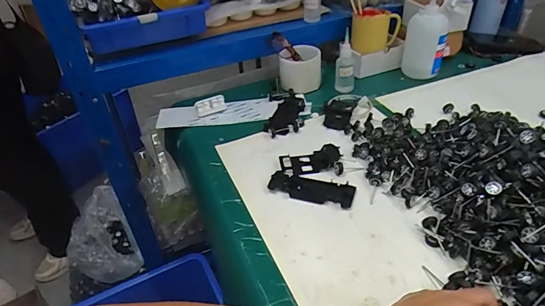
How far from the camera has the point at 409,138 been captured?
615 millimetres

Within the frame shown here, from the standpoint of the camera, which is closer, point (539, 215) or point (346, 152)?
point (539, 215)

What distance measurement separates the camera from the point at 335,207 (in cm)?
52.4

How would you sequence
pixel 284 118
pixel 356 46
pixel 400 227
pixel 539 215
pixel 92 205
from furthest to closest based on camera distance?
pixel 92 205
pixel 356 46
pixel 284 118
pixel 400 227
pixel 539 215

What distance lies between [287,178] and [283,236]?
0.348 ft

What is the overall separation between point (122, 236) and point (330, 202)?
948mm

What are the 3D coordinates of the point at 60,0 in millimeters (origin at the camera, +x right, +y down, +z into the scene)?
(-387, -278, 685)

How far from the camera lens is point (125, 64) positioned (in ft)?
2.398

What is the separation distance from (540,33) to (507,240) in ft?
3.382

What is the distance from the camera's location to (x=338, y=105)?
716 millimetres

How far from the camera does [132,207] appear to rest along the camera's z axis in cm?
97.7

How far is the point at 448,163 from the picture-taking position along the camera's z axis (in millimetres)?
534

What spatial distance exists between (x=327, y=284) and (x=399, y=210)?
15.4 cm

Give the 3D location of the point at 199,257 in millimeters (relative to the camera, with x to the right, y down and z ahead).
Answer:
(-199, 286, 1027)

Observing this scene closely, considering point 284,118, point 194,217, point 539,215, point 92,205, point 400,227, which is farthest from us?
point 92,205

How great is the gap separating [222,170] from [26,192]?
1058mm

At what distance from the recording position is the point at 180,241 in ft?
3.532

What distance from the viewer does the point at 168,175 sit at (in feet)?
3.083

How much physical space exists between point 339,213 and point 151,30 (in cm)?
52.6

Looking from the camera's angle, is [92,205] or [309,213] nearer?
[309,213]

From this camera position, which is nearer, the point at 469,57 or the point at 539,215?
the point at 539,215

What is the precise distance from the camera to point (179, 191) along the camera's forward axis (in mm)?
932

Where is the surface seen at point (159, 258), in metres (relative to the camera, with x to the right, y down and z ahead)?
(-0.338, 0.316, 1.118)
